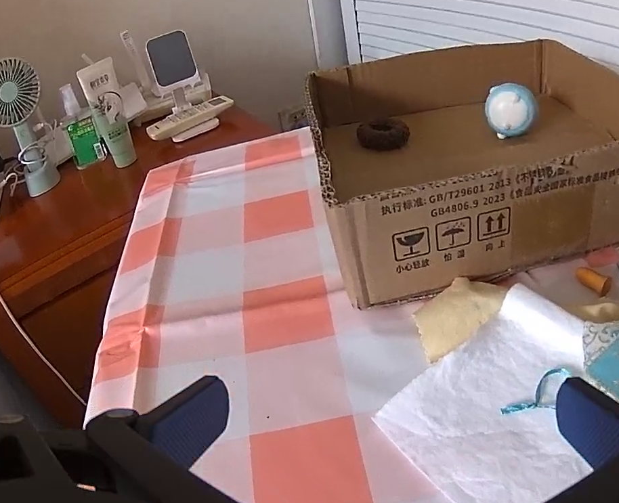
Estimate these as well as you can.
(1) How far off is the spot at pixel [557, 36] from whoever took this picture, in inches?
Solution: 23.1
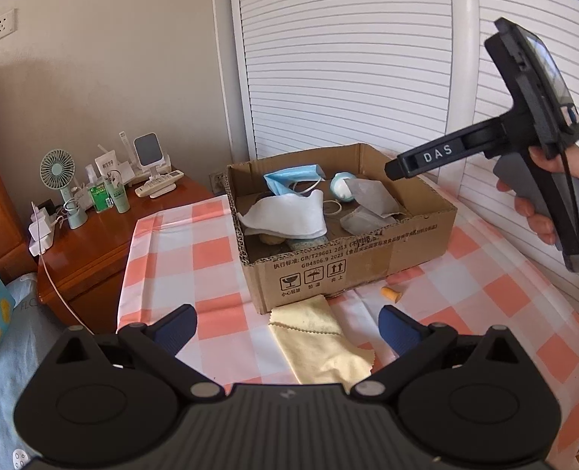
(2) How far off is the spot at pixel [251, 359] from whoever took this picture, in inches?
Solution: 10.0
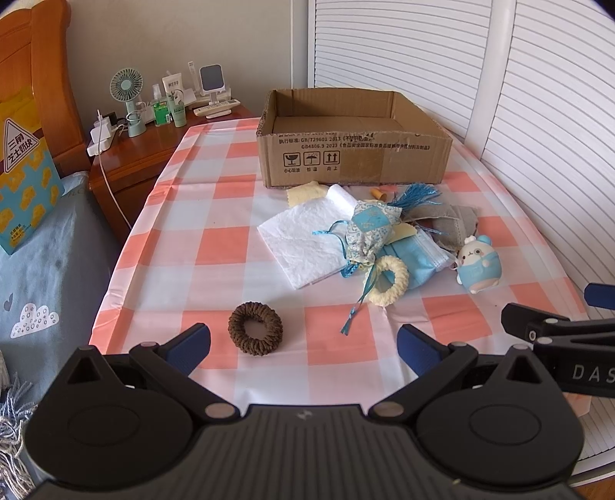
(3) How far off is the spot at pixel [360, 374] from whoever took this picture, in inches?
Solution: 8.1
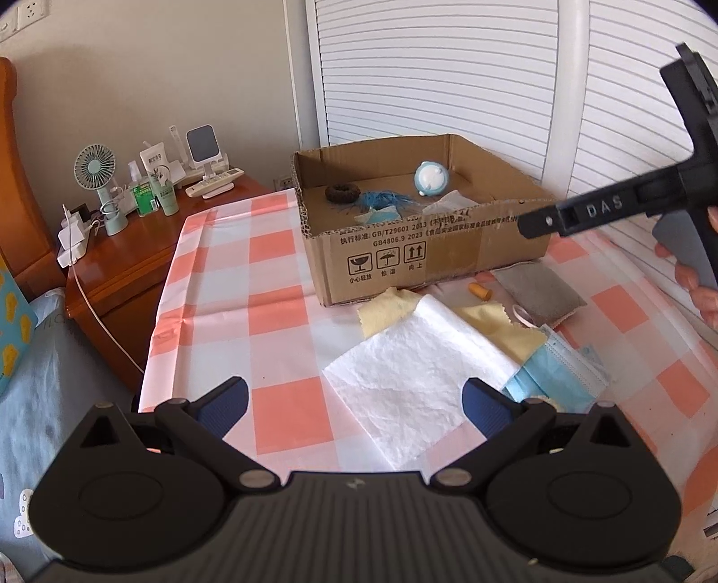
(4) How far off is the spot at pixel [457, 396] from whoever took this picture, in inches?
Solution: 8.7
